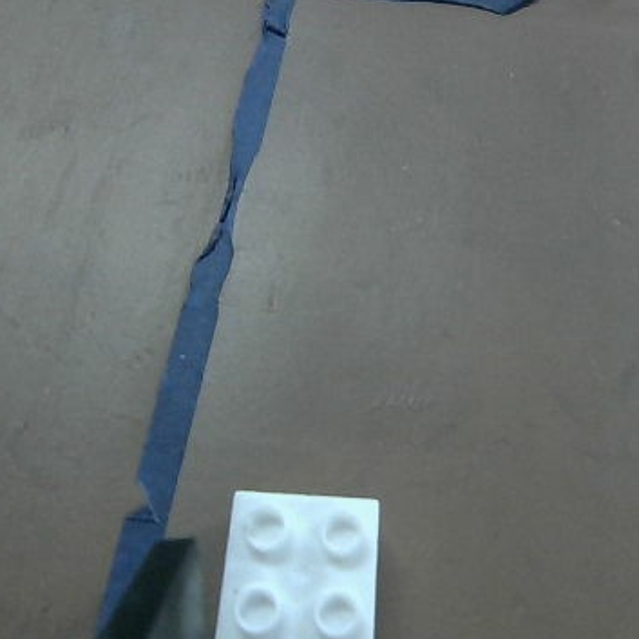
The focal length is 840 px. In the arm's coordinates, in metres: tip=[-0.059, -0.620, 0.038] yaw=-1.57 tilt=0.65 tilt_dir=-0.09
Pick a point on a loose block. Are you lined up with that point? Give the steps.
Loose block: pixel (299, 580)
Spot straight below the gripper: (431, 598)
Offset right in the picture ≈ -0.029 m
Offset up in the picture ≈ 0.000 m
Picture right, in the arm's axes = (cos(yaw), sin(yaw)) = (cos(-1.57), sin(-1.57)) = (0.001, -1.000)
Picture up, in the arm's axes = (-sin(yaw), cos(yaw)) = (1.000, 0.001)
Move = offset right · picture right + offset up · picture up = -0.029 · (0.001, -1.000) + 0.000 · (1.000, 0.001) = (0.000, 0.029) m
Target = tip + move = (-0.059, -0.620) + (0.000, 0.029) = (-0.059, -0.591) m
Distance to move = √(0.000² + 0.029²) = 0.029 m
Lined up (within 0.02 m)? 0.029 ≥ 0.02, so no
